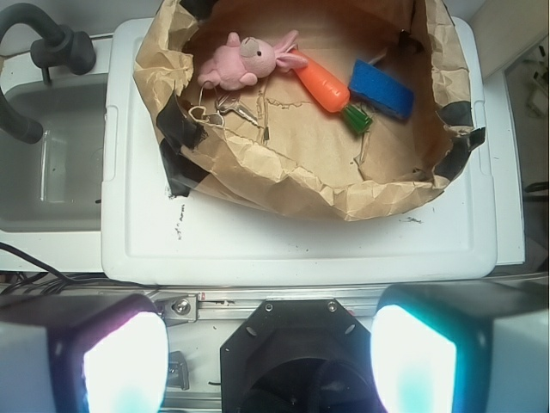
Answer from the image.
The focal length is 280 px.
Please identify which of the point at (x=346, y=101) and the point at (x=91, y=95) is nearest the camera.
the point at (x=346, y=101)
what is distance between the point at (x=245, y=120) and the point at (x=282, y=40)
roughly 0.091 m
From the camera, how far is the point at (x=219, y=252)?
roughly 0.300 m
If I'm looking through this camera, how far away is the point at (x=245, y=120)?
roughly 0.301 m
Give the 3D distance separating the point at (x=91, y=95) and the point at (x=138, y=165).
roughly 0.121 m
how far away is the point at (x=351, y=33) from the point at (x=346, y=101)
roughly 0.082 m
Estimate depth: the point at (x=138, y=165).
roughly 0.310 m
